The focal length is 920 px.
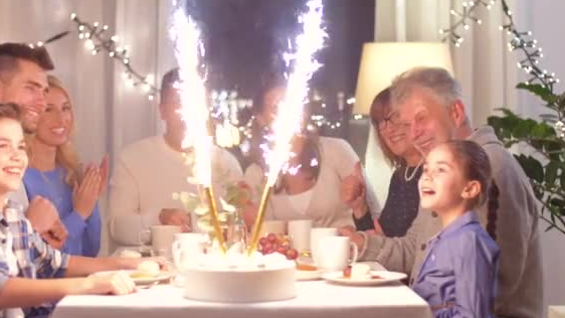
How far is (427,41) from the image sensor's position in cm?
404

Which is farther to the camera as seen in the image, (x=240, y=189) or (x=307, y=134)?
(x=307, y=134)

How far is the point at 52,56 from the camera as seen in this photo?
3979 millimetres

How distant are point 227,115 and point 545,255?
1541 mm

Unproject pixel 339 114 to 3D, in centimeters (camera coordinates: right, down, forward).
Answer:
(26, -20, 417)

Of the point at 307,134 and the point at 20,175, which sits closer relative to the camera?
the point at 20,175

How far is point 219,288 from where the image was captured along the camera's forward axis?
186 cm

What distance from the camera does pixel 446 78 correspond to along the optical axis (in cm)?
287

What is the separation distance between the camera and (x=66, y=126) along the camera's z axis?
314 centimetres

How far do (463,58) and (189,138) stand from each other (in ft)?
5.79

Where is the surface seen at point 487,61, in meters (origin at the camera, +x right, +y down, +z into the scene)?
(0.90, -0.43, 4.05)

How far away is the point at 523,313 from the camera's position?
255 centimetres

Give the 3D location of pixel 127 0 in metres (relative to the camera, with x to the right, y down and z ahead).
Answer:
(-0.67, -0.69, 3.98)

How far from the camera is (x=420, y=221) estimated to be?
289 centimetres

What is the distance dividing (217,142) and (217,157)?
0.30 feet

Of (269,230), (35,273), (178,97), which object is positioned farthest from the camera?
(178,97)

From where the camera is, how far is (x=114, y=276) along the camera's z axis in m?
1.94

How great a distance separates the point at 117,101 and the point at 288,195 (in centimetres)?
100

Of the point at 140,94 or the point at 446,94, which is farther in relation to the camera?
the point at 140,94

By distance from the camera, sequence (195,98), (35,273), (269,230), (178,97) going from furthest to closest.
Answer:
(178,97)
(269,230)
(35,273)
(195,98)

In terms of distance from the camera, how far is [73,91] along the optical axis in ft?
13.1

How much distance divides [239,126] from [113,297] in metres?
2.09

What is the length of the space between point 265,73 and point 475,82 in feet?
3.05
